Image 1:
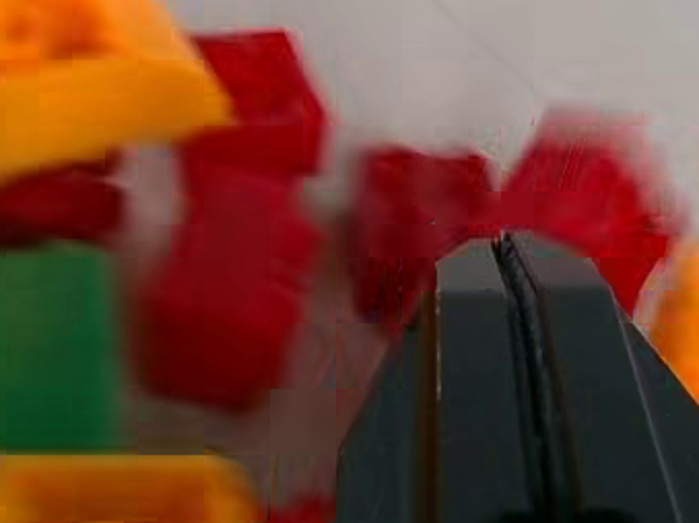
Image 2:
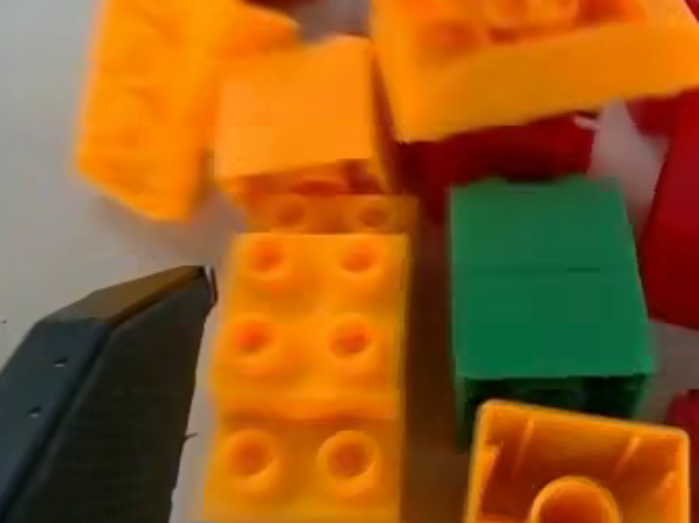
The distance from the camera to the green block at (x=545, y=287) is 12.5 cm.
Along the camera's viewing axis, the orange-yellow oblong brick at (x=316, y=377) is 12.2 cm out.
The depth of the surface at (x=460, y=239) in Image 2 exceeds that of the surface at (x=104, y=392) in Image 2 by 5.9 cm.
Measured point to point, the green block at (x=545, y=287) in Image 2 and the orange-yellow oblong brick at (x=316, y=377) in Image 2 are 3.8 cm apart.
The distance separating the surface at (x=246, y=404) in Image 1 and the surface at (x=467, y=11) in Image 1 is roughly 14.2 cm.
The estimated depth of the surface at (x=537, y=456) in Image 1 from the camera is 6.1 cm.
